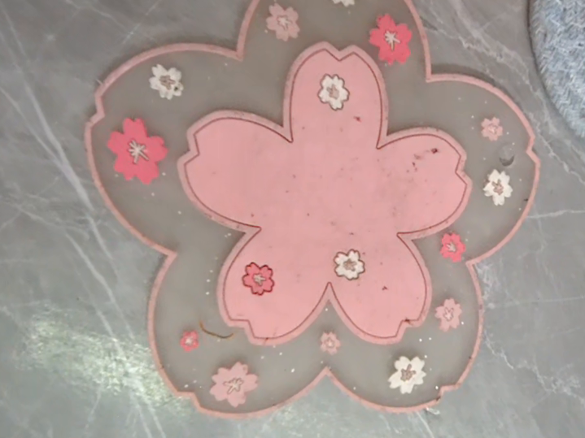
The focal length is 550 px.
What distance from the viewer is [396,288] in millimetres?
197

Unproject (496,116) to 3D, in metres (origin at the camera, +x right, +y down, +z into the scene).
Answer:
(0.076, -0.036, 0.195)

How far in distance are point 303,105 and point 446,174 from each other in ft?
0.183

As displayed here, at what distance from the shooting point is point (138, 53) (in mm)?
192

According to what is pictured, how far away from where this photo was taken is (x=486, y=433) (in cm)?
20.3

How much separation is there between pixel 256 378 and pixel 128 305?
0.048 meters

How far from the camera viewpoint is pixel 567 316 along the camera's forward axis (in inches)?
7.92

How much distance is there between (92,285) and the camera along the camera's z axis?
197 mm

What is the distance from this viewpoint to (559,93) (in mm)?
190

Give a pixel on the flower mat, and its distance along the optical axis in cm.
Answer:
(322,179), 19.5 cm

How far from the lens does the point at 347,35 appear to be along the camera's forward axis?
7.55 inches

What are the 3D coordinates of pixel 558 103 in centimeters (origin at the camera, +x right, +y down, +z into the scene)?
(10.0, -4.1, 19.2)

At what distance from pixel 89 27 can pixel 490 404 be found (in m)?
0.186

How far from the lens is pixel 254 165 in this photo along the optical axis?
7.63 inches

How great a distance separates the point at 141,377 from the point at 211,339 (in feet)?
0.085
